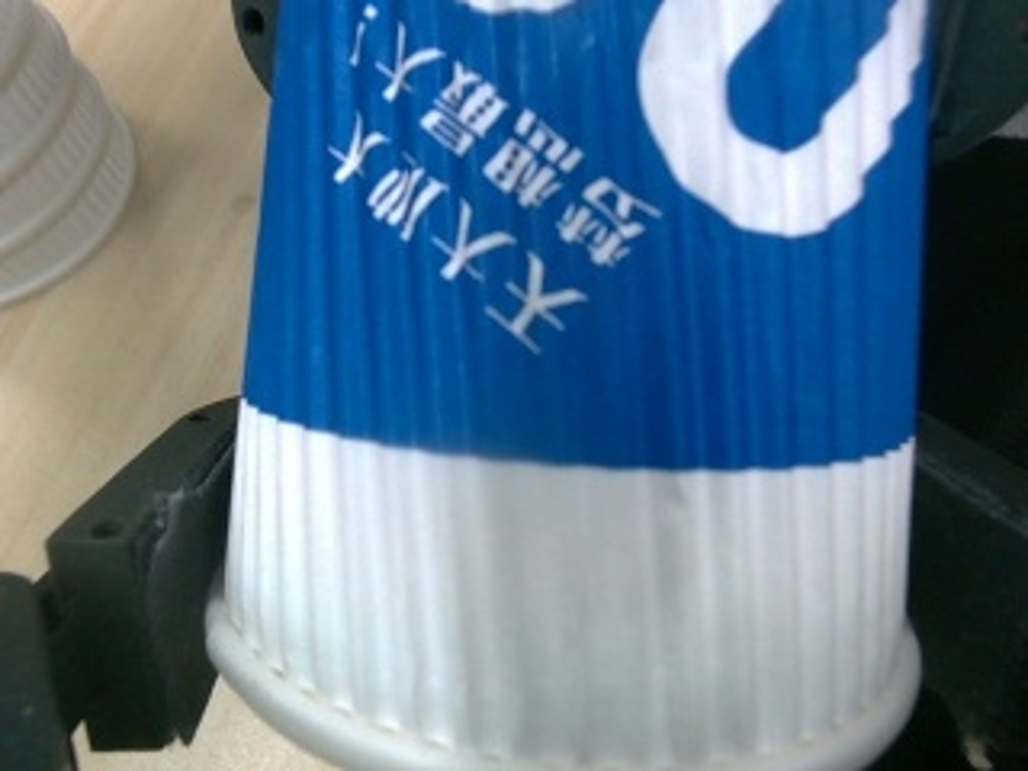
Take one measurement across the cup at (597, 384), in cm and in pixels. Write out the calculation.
Physical size ~ 5.9 cm
Edges: (246, 379), (918, 389)
Size in pixels = sqrt((918 - 246)**2 + (389 - 379)**2) = 672 px
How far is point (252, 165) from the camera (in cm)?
18.6
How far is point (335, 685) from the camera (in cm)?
6.1
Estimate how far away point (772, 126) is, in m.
0.049
